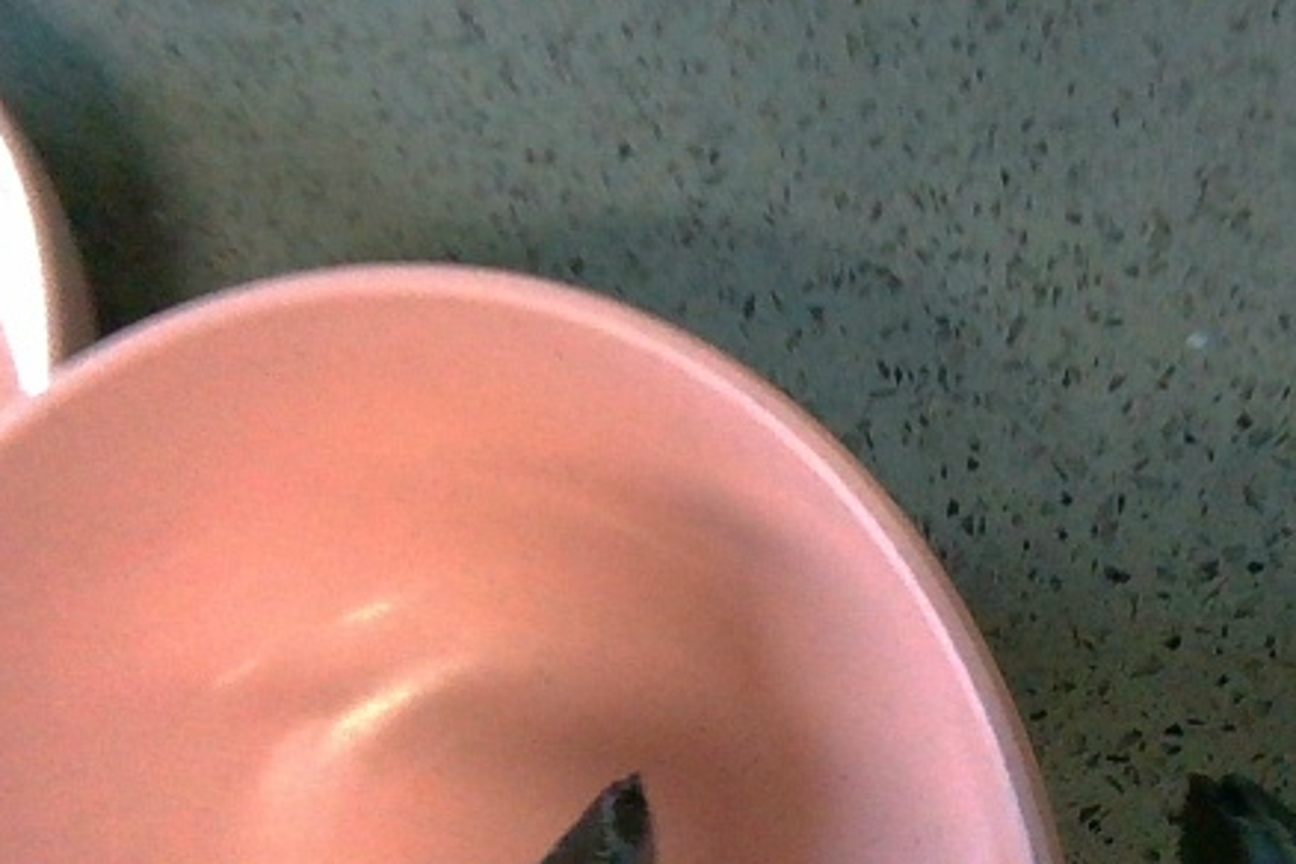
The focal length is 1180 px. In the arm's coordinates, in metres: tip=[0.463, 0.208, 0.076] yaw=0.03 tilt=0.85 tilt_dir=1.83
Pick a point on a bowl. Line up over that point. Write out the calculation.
Bowl: at (244, 658)
Where the gripper would land: (945, 837)
Gap right in the image ~ -0.089 m
Gap up in the image ~ 0.022 m
Image right, in the arm's axes = (cos(yaw), sin(yaw)) = (cos(0.03), sin(0.03)) = (1.000, 0.030)
Image up, in the arm's axes = (-sin(yaw), cos(yaw)) = (-0.030, 1.000)
Move = gap right * image right + gap up * image up = -0.089 * (1.000, 0.030) + 0.022 * (-0.030, 1.000) = (-0.090, 0.019) m
New position = tip + move = (0.463, 0.208) + (-0.090, 0.019) = (0.373, 0.227) m
Distance to move = sqrt((-0.090)**2 + 0.019**2) = 0.092 m
Lined up already (within 0.02 m)? 0.092 >= 0.02, so no
